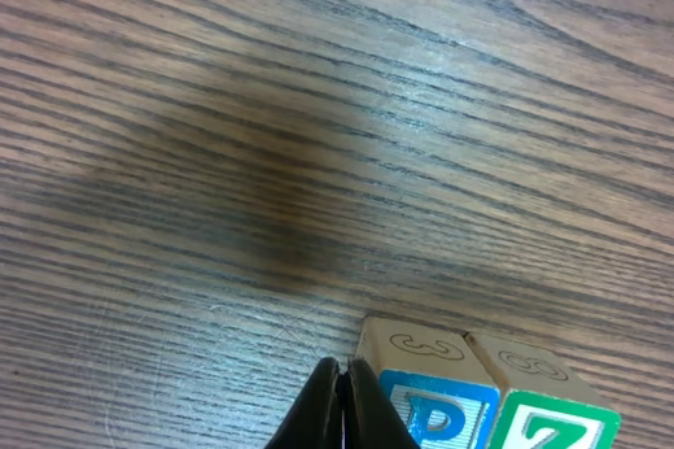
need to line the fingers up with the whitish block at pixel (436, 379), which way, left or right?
right
